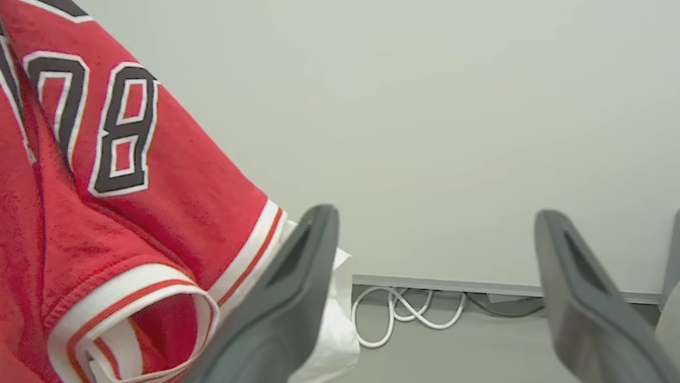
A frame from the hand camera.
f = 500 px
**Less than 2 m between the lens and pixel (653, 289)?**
yes

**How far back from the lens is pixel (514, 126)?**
Estimated at 66.8 cm.

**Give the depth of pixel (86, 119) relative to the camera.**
The camera is 22.8 cm from pixel (86, 119).

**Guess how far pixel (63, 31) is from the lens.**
It's roughly 22.1 cm from the lens.

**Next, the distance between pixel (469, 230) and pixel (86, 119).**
I get 62.6 cm.

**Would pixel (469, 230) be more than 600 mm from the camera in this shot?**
yes

